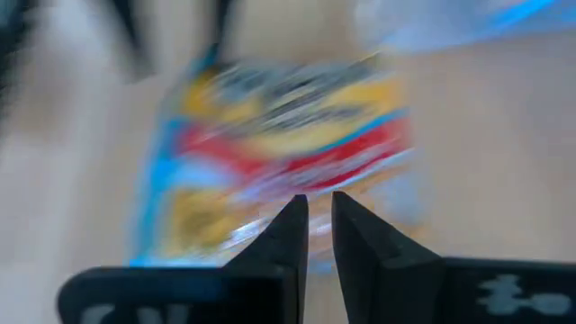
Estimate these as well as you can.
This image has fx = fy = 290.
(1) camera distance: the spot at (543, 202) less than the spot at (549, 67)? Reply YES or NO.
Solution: YES
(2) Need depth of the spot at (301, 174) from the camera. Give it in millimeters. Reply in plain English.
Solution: The spot at (301, 174) sits 170 mm from the camera.
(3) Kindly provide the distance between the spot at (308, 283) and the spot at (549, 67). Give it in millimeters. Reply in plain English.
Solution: The spot at (549, 67) lies at a distance from the spot at (308, 283) of about 206 mm.
